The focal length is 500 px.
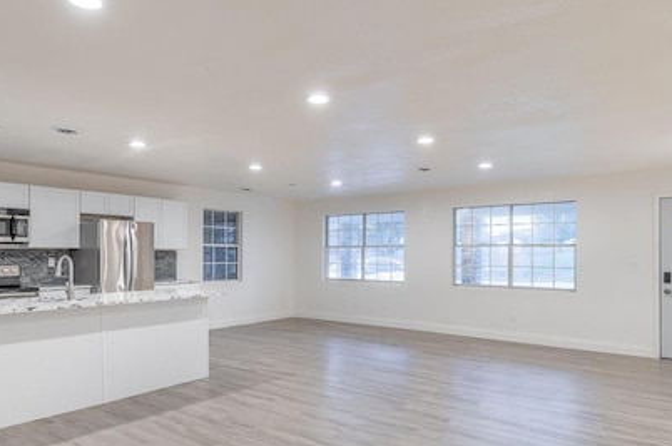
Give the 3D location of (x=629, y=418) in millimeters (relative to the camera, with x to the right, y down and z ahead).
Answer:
(2405, 1614, 4153)

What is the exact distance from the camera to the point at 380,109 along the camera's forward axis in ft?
12.7

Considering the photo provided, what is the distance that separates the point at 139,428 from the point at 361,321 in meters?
5.98

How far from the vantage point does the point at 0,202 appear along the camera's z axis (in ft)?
18.6

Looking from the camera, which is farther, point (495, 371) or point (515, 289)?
point (515, 289)

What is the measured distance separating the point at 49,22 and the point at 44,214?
4361 mm

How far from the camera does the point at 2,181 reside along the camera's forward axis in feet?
19.9

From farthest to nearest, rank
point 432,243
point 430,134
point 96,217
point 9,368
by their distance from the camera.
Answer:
1. point 432,243
2. point 96,217
3. point 430,134
4. point 9,368

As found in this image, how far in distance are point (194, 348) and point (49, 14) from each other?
3.67m

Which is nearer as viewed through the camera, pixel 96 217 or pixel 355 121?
pixel 355 121

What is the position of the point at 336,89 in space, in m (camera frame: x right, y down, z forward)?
(0.00, -0.89, 3.40)

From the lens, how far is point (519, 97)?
363cm

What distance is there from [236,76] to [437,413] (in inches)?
122

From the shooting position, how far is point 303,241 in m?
10.3

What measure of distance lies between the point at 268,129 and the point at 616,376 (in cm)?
458

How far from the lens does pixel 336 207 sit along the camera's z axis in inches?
387

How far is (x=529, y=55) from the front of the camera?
2.88 m

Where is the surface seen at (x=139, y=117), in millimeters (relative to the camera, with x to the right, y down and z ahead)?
(-1620, -861, 4106)

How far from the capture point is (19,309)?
12.3 ft

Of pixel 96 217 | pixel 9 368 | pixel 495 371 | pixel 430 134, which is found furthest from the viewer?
pixel 96 217

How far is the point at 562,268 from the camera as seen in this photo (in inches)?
293

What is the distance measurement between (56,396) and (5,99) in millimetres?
2392

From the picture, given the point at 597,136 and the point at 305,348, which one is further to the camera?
the point at 305,348
